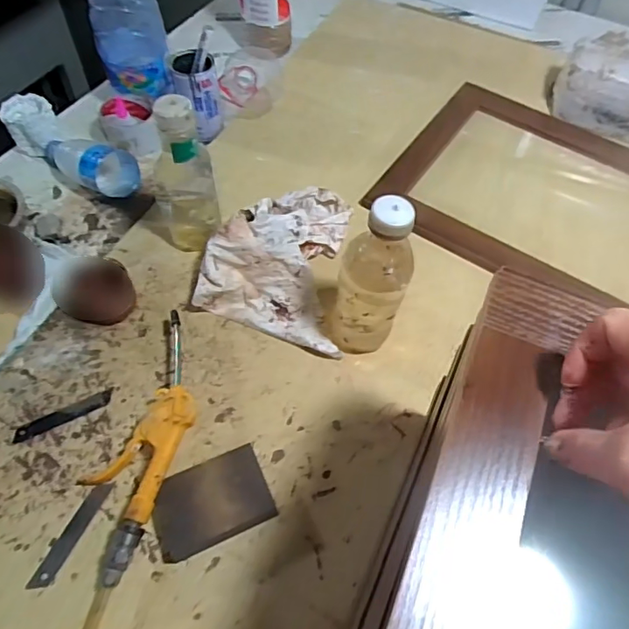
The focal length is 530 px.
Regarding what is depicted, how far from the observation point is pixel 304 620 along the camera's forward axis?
0.483m

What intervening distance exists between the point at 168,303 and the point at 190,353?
0.075 m

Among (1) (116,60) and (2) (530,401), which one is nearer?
(2) (530,401)

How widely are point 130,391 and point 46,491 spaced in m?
0.119

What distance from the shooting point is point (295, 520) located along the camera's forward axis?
1.708 feet

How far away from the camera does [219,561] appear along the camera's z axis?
503mm

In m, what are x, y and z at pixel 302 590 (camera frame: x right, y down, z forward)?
(-0.010, 0.247, 0.494)

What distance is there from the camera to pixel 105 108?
79.5 cm

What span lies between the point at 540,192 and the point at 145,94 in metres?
0.605

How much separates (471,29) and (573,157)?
0.406 m

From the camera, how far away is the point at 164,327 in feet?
2.072

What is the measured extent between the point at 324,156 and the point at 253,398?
402 millimetres

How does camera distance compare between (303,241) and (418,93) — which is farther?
(418,93)

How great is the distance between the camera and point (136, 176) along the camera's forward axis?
753 mm

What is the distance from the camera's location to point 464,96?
87.4 centimetres

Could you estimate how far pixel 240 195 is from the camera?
0.726 m

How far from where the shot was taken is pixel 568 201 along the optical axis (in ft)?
2.539

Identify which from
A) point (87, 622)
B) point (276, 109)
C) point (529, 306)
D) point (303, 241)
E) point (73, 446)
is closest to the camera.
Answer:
point (529, 306)

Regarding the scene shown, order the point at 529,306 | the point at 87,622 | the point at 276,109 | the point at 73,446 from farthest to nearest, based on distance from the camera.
the point at 276,109 → the point at 73,446 → the point at 87,622 → the point at 529,306

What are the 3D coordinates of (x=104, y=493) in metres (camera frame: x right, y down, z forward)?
(-0.201, 0.171, 0.528)

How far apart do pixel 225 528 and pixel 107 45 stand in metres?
0.666

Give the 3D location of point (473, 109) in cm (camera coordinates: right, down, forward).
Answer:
(26.4, -34.0, 85.6)
